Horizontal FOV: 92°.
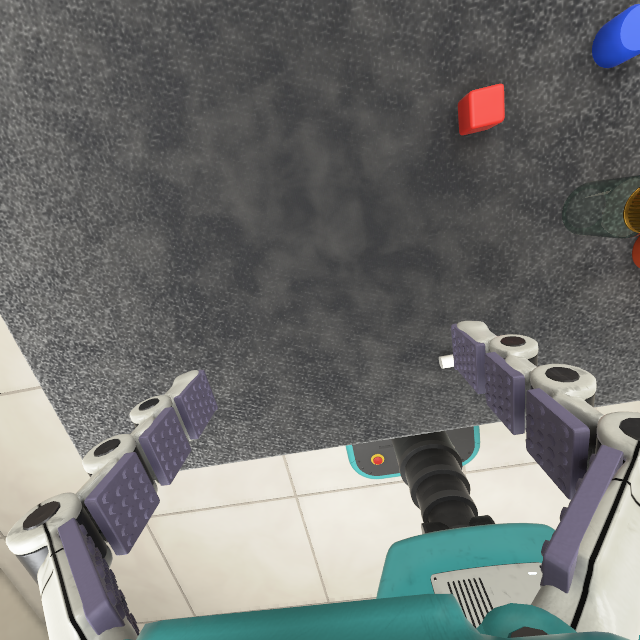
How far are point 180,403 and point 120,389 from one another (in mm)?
399

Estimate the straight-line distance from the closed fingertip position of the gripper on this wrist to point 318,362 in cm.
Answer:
28.0

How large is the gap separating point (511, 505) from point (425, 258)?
166.9cm

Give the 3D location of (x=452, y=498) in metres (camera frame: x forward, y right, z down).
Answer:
(0.675, 0.289, 0.389)

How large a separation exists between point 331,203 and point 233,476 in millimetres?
1482

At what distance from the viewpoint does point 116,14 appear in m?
0.308

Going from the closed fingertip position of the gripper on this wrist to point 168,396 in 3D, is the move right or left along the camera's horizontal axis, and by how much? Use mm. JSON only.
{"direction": "left", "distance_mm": 68}

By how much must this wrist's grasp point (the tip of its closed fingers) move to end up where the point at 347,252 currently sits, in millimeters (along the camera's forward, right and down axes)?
(229, 30, -105)

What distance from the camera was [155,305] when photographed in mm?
405

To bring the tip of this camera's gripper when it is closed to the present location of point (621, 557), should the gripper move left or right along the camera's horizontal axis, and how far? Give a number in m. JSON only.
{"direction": "right", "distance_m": 0.046}

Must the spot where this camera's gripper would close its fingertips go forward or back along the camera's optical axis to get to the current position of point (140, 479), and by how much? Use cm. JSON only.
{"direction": "back", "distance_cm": 4.9}

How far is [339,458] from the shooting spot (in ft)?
4.669

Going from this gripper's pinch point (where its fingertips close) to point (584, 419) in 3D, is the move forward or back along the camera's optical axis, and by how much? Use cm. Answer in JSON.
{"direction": "back", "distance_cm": 7.1}

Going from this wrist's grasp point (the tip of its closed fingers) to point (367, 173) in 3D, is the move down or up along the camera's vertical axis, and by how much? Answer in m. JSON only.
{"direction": "up", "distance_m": 0.187}

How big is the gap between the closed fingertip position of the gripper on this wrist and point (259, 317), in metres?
0.273

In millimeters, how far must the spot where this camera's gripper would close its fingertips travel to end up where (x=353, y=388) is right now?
302

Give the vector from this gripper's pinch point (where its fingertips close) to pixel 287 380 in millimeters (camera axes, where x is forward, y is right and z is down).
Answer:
(288, -49, 62)

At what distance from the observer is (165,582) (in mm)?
1733

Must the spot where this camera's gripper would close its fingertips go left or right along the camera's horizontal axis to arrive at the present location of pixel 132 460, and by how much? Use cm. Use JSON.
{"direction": "left", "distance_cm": 6.2}

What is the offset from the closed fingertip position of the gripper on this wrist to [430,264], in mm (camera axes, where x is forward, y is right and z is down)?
(231, 132, -91)
